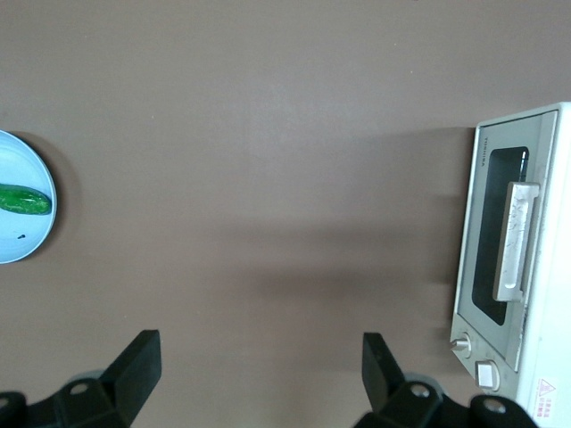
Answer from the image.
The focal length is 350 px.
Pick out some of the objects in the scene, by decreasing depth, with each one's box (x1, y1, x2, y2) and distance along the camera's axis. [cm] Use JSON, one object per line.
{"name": "light blue plate", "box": [0, 131, 57, 264], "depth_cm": 58.6}
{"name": "green cucumber", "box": [0, 184, 52, 215], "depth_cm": 54.4}
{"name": "white toaster oven", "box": [451, 103, 571, 428], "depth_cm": 39.8}

